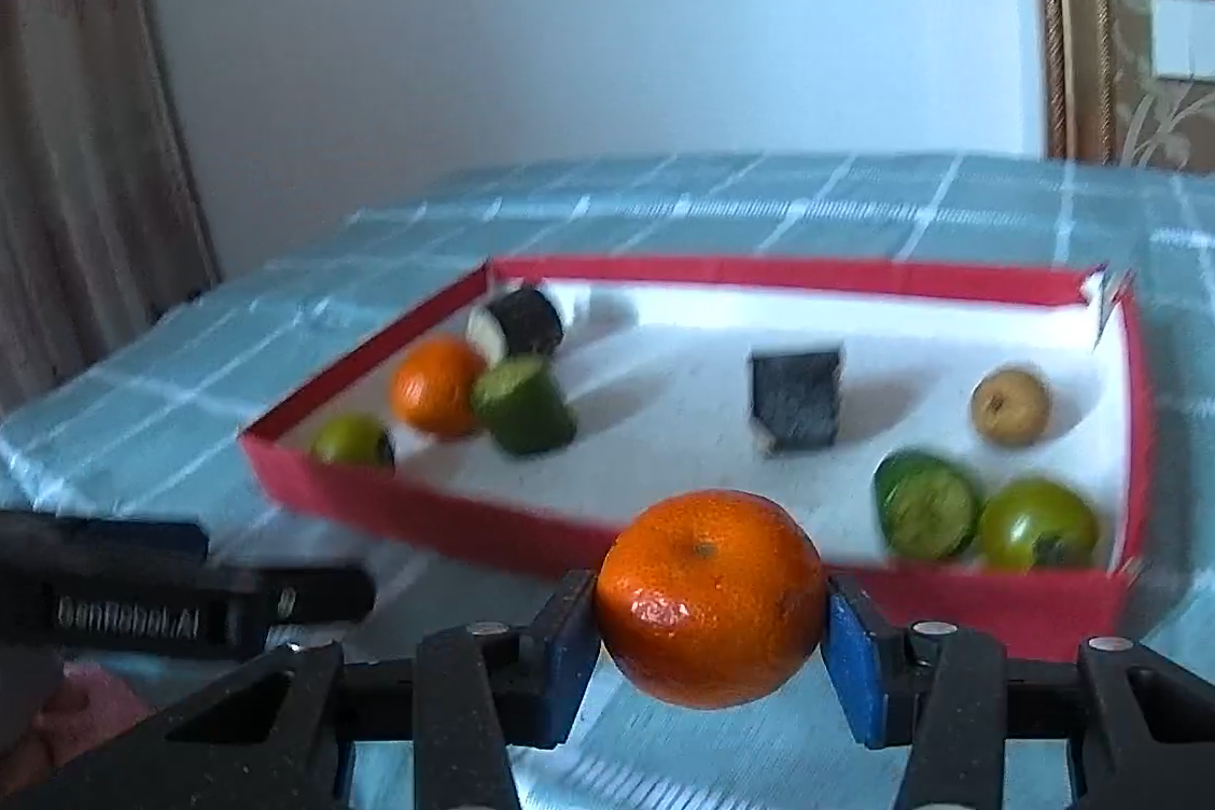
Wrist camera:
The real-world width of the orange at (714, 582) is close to four centimetres.
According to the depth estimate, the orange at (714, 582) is twelve centimetres from the camera.
